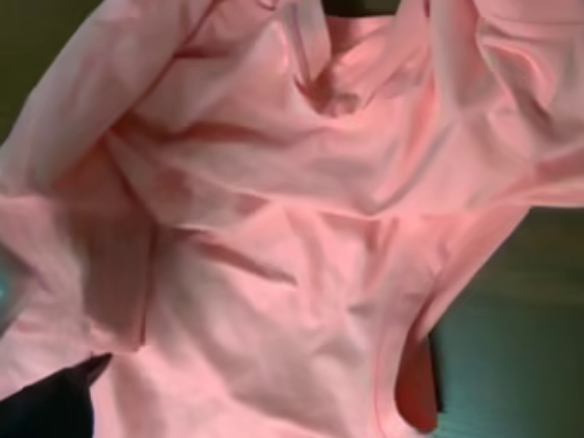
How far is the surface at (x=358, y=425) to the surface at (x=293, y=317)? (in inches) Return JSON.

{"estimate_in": 3.0}

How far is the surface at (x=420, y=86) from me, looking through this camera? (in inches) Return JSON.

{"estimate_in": 12.0}

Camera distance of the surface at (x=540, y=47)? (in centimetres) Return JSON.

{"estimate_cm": 25.5}

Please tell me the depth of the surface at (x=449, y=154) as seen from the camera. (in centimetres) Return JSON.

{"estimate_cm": 28.2}

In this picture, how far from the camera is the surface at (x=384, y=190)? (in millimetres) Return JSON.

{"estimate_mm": 322}

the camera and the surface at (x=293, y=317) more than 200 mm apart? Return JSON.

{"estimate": true}

